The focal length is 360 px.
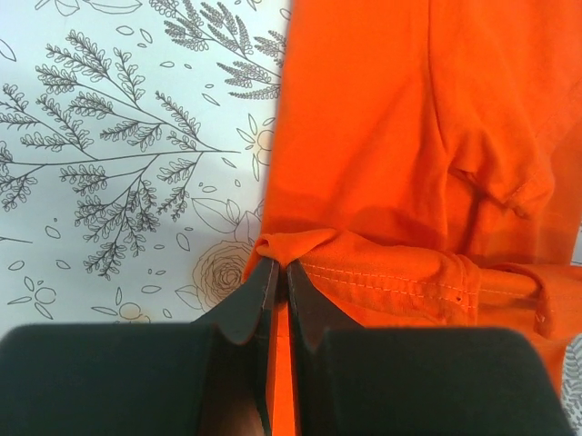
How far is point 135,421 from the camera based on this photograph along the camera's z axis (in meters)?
0.028

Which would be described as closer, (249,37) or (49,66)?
(49,66)

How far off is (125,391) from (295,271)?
0.095 meters

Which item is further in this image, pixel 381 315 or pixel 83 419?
pixel 381 315

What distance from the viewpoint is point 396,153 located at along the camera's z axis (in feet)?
0.614

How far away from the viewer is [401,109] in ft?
0.610

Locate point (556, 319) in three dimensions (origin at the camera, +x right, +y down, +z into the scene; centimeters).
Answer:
(13.9, 5.0, 17.9)

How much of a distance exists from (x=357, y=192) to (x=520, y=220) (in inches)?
4.34

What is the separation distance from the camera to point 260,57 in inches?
6.76

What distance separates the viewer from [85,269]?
163 mm

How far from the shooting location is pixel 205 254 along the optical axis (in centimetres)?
17.8

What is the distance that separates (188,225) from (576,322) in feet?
0.680

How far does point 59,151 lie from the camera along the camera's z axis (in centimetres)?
15.4

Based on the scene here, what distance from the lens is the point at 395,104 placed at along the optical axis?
0.186 meters

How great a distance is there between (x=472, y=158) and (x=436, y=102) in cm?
3.6

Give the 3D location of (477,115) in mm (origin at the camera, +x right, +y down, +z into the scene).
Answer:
(101, -55, 184)

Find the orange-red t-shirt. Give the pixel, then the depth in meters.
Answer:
(409, 136), 0.188 meters

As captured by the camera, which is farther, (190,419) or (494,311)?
(494,311)
